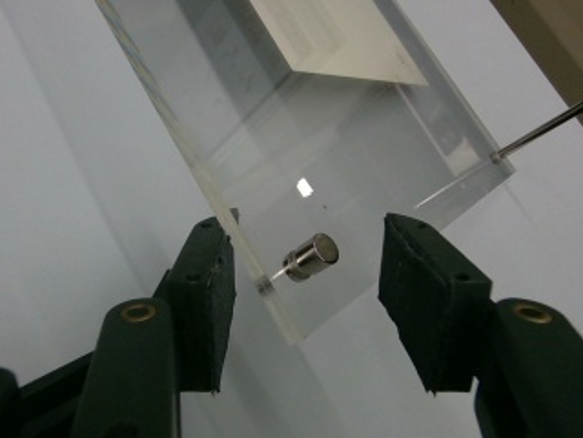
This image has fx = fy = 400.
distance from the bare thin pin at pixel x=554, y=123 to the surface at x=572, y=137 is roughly 16.2 cm
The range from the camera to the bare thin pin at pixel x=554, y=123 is 24.1 cm.
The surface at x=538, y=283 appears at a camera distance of 22.7 cm.
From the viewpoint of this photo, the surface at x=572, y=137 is 36.8 cm away.
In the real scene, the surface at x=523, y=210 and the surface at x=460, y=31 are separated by 17.2 cm, point to point.
